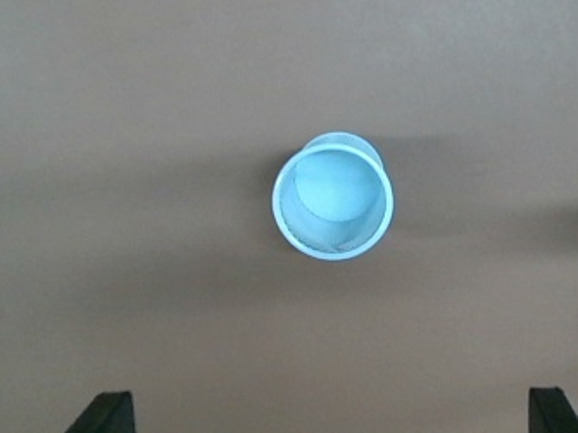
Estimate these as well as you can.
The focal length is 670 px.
the pale blue cup left/right of gripper	left
remaining end effector advance to the pale blue cup	428 millimetres
